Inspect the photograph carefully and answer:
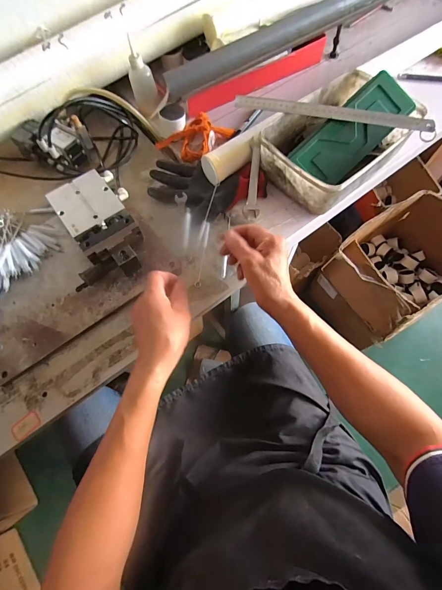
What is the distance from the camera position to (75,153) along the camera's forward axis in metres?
0.562

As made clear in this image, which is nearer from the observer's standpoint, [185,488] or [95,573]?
[95,573]

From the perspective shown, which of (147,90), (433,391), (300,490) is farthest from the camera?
(433,391)

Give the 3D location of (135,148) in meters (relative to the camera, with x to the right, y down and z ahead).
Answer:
(-0.174, -0.296, 0.593)

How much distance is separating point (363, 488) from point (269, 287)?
35.4cm

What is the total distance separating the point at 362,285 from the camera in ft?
3.090

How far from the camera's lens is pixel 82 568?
284mm

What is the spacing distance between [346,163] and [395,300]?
526 mm

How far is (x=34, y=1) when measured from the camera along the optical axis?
0.547 m

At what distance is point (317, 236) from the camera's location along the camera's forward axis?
4.011 feet

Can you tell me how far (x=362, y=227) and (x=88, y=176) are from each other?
0.823m

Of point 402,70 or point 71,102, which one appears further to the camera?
point 402,70

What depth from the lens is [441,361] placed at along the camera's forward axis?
1.111 meters

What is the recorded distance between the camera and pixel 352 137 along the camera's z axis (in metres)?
0.495

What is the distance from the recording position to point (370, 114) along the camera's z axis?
0.486m

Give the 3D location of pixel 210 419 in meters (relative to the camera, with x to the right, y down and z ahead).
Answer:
(-0.020, 0.238, 0.558)

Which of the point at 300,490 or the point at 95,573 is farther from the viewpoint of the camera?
the point at 300,490

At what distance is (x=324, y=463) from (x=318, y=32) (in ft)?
2.818

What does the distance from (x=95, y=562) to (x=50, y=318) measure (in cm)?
31.8

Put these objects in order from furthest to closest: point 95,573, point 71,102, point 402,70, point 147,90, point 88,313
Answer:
point 402,70 > point 147,90 > point 71,102 > point 88,313 > point 95,573

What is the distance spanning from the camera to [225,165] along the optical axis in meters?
0.508

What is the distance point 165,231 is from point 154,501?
44.2 cm

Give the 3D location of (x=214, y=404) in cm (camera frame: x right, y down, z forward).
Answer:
(-1.3, 21.4, 57.2)
